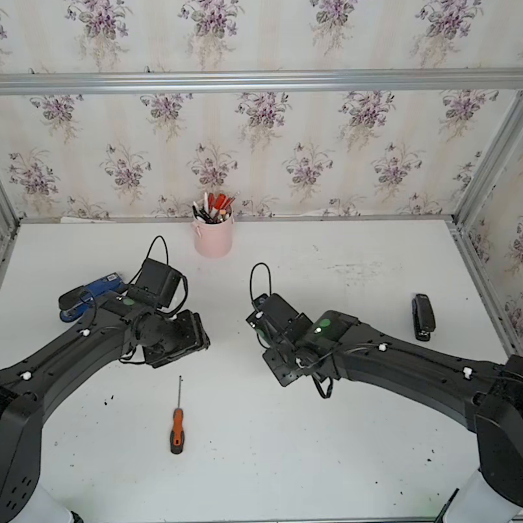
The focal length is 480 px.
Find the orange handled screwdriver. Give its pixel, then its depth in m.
(177, 436), 0.852 m
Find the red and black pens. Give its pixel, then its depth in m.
(214, 209), 1.110 m
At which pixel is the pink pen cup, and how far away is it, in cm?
(212, 240), 114.0 cm
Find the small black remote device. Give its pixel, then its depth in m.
(423, 311), 1.011 m
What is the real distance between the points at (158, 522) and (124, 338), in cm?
37.6
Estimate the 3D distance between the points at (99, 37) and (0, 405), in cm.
73.1
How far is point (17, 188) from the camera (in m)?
1.184
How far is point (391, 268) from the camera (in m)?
1.136
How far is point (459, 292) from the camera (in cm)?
109.8
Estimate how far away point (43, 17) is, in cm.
88.8
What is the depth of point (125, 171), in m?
1.161
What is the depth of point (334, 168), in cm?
117.1
